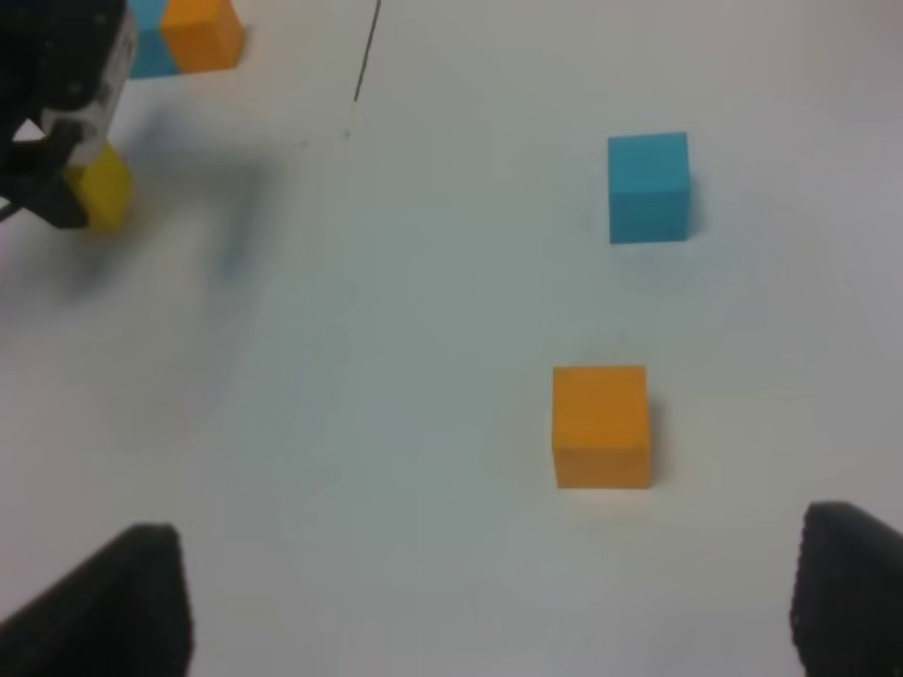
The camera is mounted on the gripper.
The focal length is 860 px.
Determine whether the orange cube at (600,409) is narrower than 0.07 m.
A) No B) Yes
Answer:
B) Yes
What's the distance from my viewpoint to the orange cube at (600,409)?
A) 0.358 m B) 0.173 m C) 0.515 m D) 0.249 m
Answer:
A) 0.358 m
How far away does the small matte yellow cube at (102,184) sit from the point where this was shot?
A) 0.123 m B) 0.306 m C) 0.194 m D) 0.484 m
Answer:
D) 0.484 m
